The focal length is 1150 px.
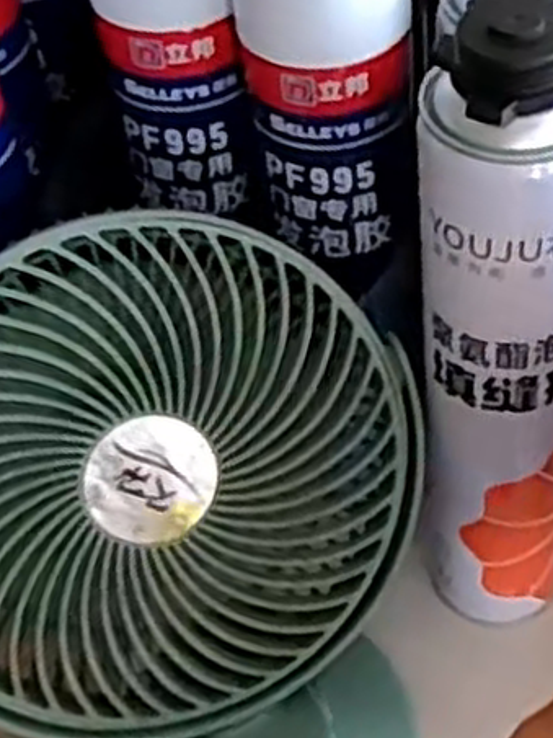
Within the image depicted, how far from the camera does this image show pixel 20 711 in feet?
1.570

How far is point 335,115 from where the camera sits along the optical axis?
42.3 centimetres

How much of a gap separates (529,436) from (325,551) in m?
0.098

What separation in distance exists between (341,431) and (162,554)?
8.5cm

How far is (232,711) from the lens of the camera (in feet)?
1.619

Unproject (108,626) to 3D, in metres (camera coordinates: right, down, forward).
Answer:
(-0.065, 0.099, 0.482)

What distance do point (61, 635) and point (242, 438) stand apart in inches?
4.09

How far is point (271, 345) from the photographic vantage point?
1.501ft

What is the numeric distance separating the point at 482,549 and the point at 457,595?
0.045m

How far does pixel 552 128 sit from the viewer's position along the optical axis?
36.5 centimetres

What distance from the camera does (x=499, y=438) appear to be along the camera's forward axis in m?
0.485

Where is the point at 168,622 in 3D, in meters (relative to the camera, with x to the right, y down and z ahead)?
(-0.042, 0.099, 0.483)

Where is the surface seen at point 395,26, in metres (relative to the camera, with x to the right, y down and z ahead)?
(0.043, -0.124, 0.405)

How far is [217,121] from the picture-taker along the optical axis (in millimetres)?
467

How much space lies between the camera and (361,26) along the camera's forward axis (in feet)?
1.311

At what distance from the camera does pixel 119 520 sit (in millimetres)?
463
